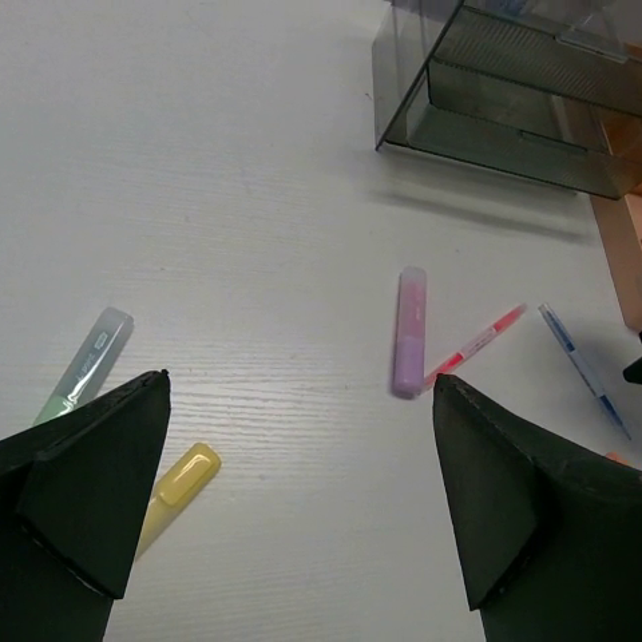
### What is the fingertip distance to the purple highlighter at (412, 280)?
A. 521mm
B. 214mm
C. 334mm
C

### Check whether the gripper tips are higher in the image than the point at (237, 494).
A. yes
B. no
A

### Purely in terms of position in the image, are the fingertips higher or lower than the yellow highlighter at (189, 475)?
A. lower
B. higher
B

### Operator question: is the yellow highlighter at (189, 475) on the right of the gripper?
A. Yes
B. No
B

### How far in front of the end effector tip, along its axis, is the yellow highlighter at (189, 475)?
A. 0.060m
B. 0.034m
A

